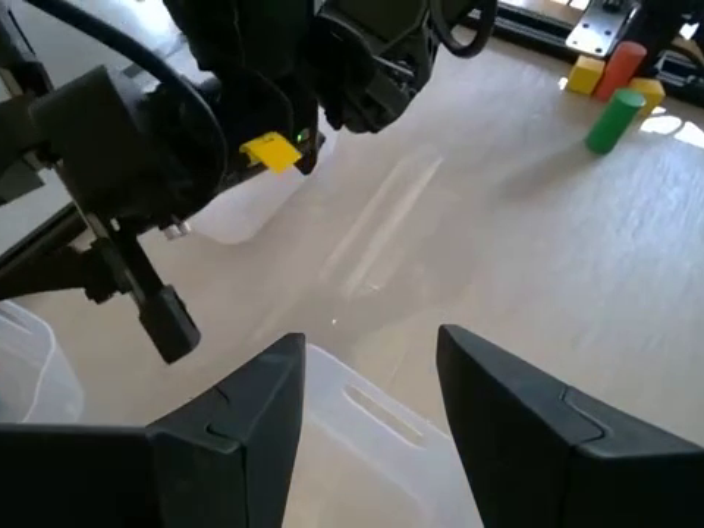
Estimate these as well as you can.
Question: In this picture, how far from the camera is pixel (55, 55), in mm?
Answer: 1937 millimeters

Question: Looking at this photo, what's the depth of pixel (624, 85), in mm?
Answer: 590 millimeters

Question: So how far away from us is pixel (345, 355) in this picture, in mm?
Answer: 360 millimeters

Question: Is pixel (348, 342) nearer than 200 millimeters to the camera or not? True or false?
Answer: false

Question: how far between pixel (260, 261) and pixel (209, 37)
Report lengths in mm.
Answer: 225 millimeters

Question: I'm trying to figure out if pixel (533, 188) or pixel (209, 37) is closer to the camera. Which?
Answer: pixel (209, 37)

